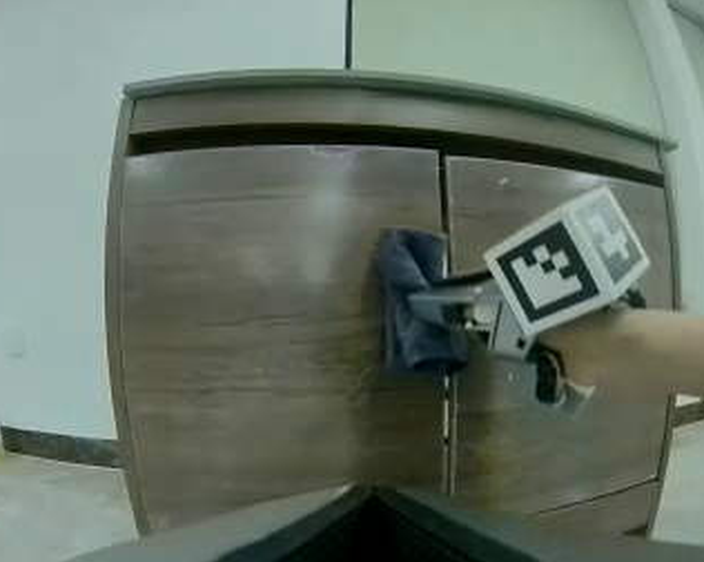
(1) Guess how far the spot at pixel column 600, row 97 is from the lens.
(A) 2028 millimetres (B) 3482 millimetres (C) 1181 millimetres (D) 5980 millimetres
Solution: C
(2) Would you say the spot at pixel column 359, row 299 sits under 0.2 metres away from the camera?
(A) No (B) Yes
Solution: A
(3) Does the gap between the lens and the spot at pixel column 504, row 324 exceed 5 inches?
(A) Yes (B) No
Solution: A
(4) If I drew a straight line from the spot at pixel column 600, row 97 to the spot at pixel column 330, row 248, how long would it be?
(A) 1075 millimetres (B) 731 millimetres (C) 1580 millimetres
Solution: C
